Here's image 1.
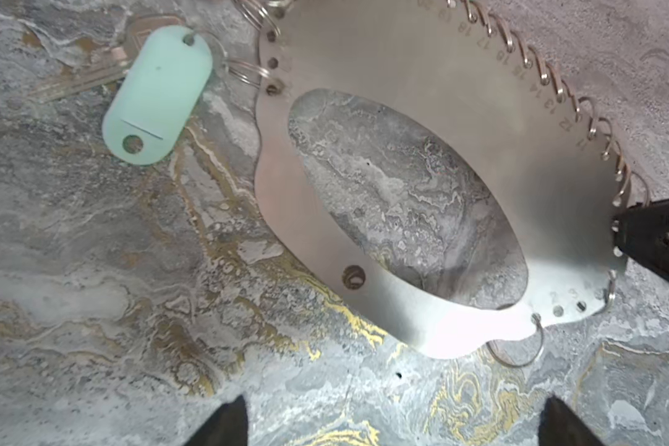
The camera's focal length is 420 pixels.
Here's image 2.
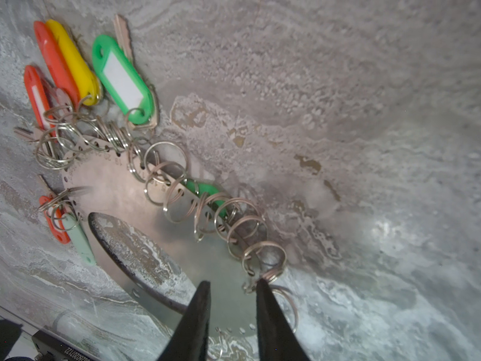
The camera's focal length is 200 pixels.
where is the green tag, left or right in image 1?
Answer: left
